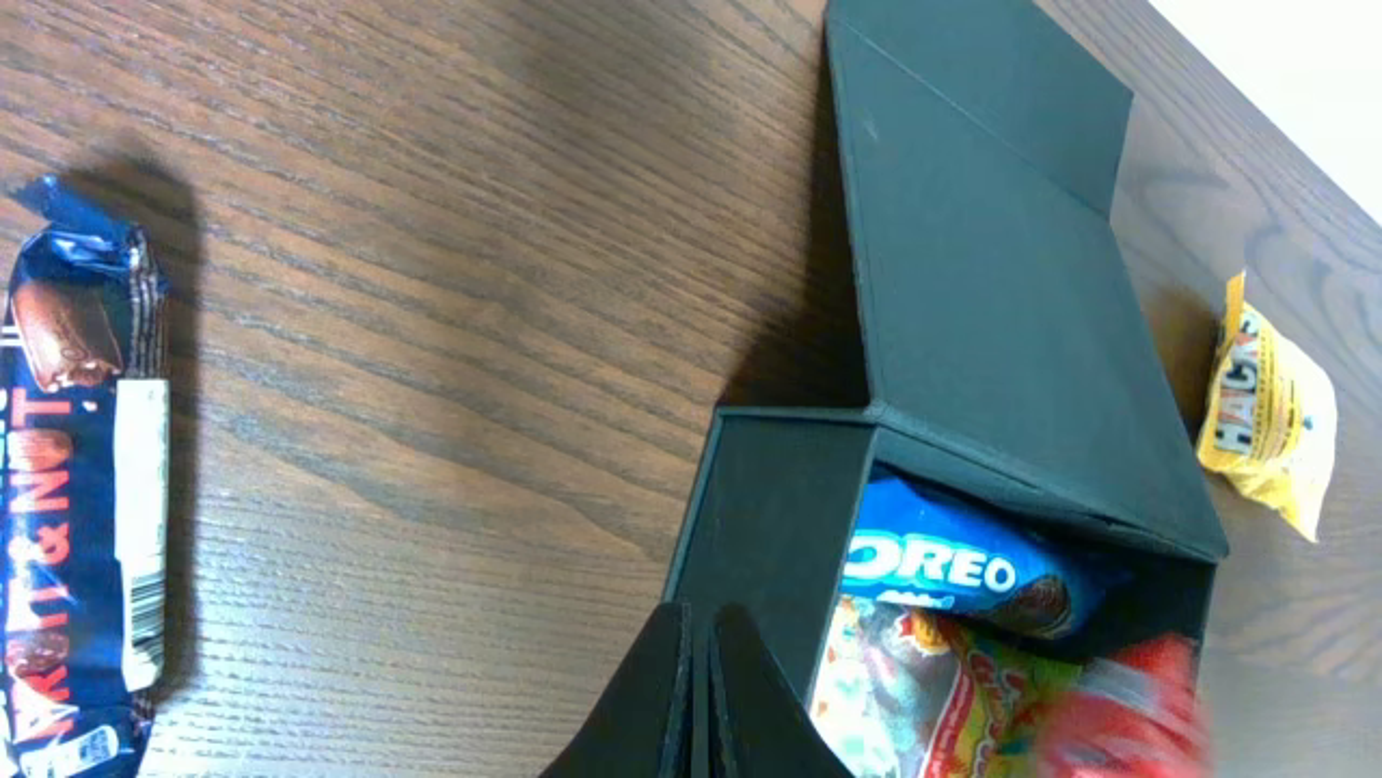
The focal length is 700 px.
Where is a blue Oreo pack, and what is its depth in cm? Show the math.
Position in the image: (938, 558)
Endpoints: (965, 614), (989, 511)
Size in the image = sqrt((989 - 965)^2 + (614 - 511)^2) = 106 px
Physical size: about 4.0 cm
Distance = focal length * physical size / size in the image = 700 * 4.0 / 106 = 26.4 cm
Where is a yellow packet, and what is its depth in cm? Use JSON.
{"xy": [1268, 428], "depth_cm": 39.9}
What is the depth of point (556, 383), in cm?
22.9
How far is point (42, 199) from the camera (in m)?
0.153
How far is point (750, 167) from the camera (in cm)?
26.5
